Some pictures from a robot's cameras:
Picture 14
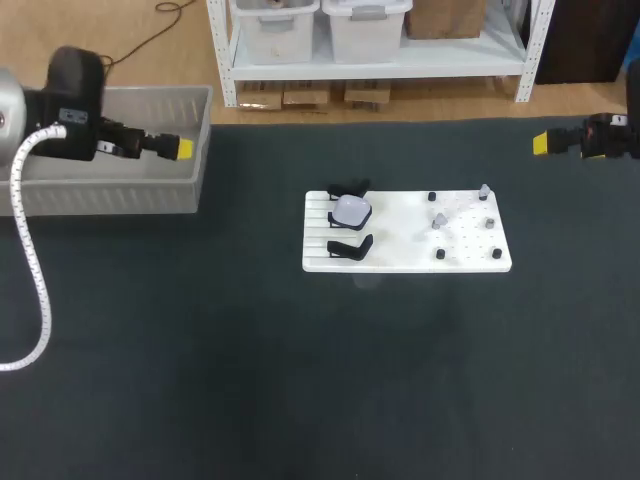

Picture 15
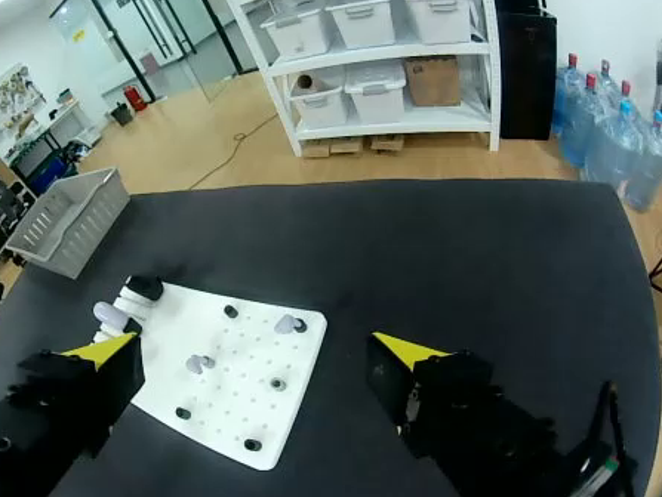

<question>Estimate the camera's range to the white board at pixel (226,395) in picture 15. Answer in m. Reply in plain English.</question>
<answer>About 0.26 metres.</answer>
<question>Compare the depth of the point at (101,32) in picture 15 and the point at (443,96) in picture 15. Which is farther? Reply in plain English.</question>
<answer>The point at (101,32) in picture 15, I'd say.</answer>
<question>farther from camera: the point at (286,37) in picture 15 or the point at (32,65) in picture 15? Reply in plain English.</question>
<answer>The point at (32,65) in picture 15 is further.</answer>
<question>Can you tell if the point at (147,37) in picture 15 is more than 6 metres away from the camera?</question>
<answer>No.</answer>
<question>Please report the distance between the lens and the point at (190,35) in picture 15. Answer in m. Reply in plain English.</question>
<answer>The depth is 2.75 metres.</answer>
